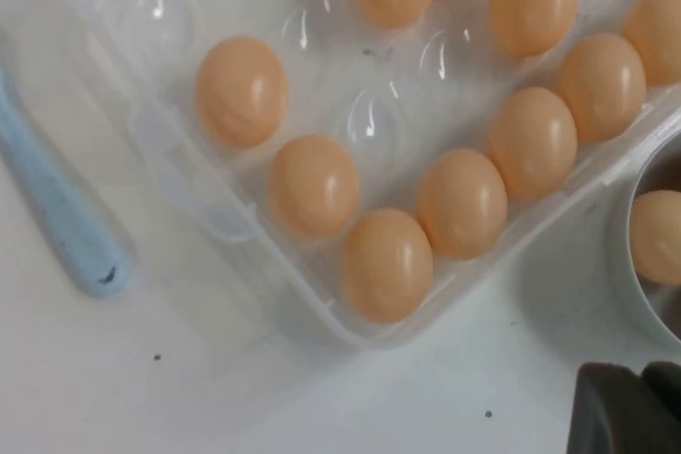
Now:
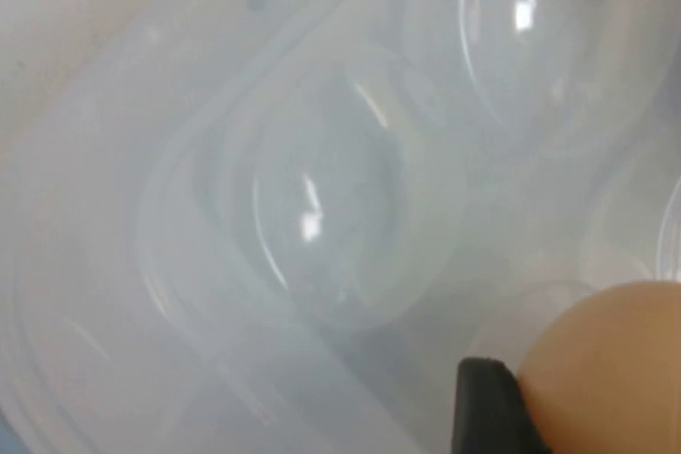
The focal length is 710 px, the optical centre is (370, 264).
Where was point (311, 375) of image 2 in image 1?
[172, 122]
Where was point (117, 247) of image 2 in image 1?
[90, 63]
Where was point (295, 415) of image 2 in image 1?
[162, 139]
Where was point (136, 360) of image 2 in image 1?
[91, 111]
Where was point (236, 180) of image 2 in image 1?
[147, 39]
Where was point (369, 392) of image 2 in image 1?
[197, 129]
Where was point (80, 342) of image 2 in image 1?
[66, 100]
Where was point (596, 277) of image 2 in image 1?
[298, 89]
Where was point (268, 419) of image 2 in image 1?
[150, 140]
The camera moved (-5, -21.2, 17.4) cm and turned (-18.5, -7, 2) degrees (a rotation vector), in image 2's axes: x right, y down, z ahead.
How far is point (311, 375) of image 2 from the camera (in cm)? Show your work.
In image 1: (172, 122)
Lens distortion: small
Corrected for the turn = (172, 122) rotated by (18.5, 7, -2) degrees = (235, -128)
Parallax in y = -128 - 375 = -503 px
Pixels from centre = -128 - 264 = -392 px
Depth = (focal length * move down - pixels from centre * move ahead) / parallax = (710 * (-21.2) - (-392) * 17.4) / (-503) = (-15052 - (-6820.8)) / (-503) = -8231.2 / (-503) = 16.4 cm
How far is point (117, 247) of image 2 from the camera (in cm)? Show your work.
In image 1: (90, 63)
Lens distortion: small
Corrected for the turn = (90, 63) rotated by (18.5, 7, -2) degrees = (140, -194)
Parallax in y = -194 - 247 = -441 px
Pixels from centre = -194 - 264 = -458 px
Depth = (focal length * move down - pixels from centre * move ahead) / parallax = (710 * (-21.2) - (-458) * 17.4) / (-441) = (-15052 - (-7969.2)) / (-441) = -7082.8 / (-441) = 16.1 cm
